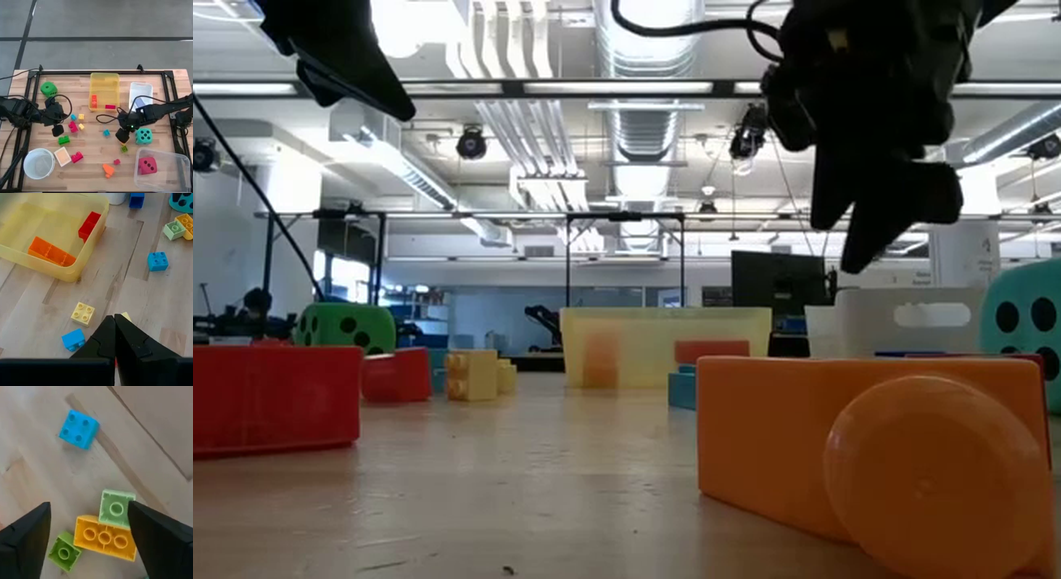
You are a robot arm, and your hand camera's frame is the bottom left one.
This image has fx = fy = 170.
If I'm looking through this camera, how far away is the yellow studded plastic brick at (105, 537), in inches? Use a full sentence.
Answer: The estimated depth of the yellow studded plastic brick at (105, 537) from the camera is 7.2 inches.
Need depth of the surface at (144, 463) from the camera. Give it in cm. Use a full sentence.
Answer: The camera is separated from the surface at (144, 463) by 18.7 centimeters.
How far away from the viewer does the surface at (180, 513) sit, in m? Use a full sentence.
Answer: In camera coordinates, the surface at (180, 513) has a depth of 0.183 meters.
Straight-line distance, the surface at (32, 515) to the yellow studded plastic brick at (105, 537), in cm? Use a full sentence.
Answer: Measured in 3D, the distance from the surface at (32, 515) to the yellow studded plastic brick at (105, 537) is 11.7 centimeters.
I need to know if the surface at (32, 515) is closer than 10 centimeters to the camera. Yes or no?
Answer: Yes.
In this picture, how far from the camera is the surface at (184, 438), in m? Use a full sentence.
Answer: Seen from the camera, the surface at (184, 438) lies at a depth of 0.177 meters.
